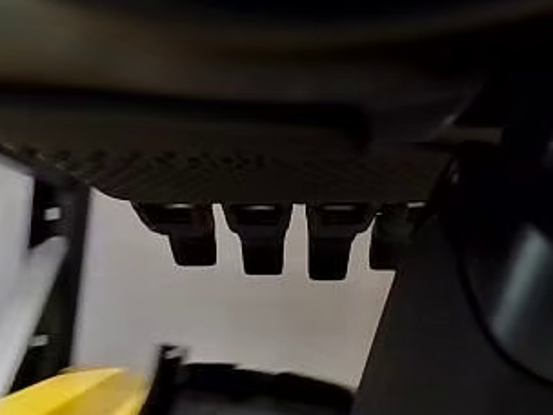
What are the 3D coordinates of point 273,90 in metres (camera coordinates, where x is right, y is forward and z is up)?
(0.000, 0.059, 0.011)

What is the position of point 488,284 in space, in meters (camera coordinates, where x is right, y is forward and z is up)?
(0.021, 0.053, -0.008)

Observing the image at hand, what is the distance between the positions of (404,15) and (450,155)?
1.8cm

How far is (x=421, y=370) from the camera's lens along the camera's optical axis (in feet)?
0.20

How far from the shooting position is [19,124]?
68mm

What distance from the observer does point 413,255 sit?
0.207ft

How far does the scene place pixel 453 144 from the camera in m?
0.06

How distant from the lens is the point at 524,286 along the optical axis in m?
0.05

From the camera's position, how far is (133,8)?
0.06 m

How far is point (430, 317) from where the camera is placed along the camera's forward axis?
0.06 meters

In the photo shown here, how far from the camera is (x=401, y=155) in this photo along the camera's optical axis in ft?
0.22

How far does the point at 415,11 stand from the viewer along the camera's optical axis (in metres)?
0.05

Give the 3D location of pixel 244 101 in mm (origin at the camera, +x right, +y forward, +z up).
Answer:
(-3, 61, 11)
